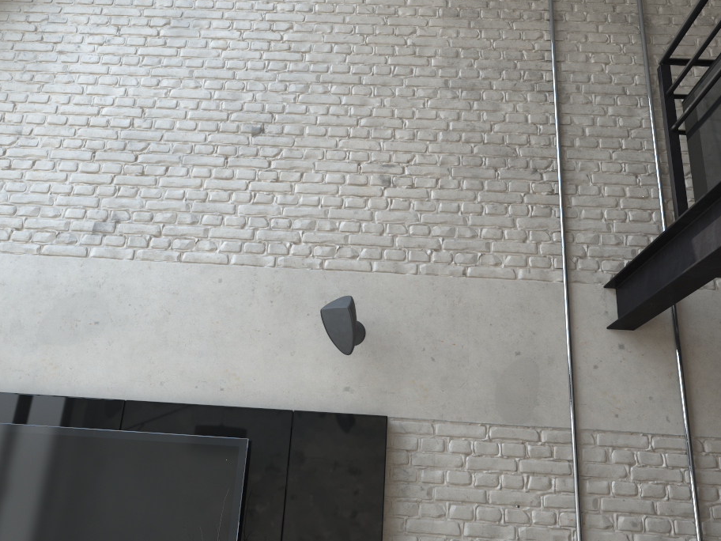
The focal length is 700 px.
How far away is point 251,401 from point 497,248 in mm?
1594

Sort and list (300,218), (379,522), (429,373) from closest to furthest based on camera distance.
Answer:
(379,522) → (429,373) → (300,218)

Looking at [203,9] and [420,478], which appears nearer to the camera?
[420,478]

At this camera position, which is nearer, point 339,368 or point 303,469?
point 303,469

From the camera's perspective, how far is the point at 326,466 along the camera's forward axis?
3.56m

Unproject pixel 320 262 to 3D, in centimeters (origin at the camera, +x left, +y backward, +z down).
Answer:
(23, -398, -4)

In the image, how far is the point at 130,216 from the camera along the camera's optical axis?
4.08 meters

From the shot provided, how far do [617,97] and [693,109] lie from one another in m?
1.42

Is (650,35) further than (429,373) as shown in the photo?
Yes

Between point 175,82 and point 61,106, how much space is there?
0.73 m

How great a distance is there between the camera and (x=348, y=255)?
3.98 meters

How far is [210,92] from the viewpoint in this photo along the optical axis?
14.2ft

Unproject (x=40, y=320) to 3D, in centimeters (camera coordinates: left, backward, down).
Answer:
(177, -389, 28)

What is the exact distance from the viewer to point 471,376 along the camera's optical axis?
3.77m

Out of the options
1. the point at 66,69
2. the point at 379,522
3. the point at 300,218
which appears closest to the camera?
the point at 379,522

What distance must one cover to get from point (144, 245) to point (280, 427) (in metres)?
1.32

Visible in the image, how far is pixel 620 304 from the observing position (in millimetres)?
3805

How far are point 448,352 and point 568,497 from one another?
2.99 feet

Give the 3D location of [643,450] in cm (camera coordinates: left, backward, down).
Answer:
(-143, -365, 91)

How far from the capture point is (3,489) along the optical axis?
348cm

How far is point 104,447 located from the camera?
3533mm

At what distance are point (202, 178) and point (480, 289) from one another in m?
1.75

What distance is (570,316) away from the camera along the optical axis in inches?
151
